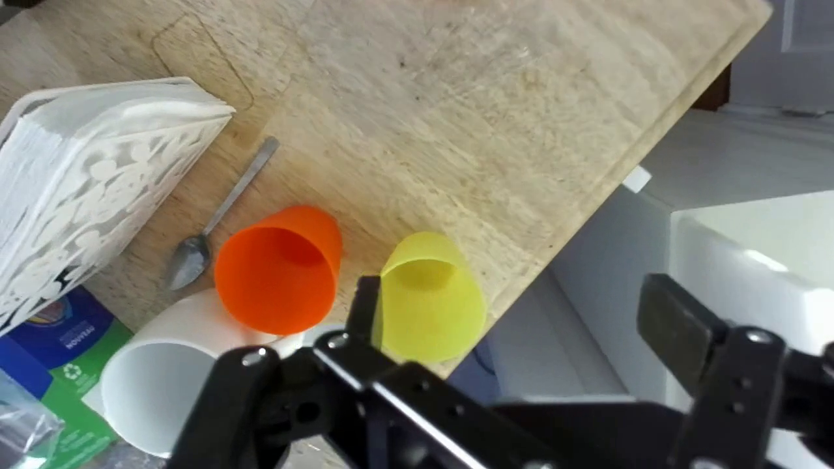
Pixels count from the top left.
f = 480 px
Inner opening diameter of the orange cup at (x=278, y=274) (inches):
2.7
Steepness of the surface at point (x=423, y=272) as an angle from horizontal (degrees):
6
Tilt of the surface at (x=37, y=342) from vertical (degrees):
4
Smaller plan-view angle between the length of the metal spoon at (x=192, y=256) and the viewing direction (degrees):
39
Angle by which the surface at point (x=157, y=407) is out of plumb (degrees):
12
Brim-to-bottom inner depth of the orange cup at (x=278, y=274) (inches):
3.3
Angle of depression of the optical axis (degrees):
70
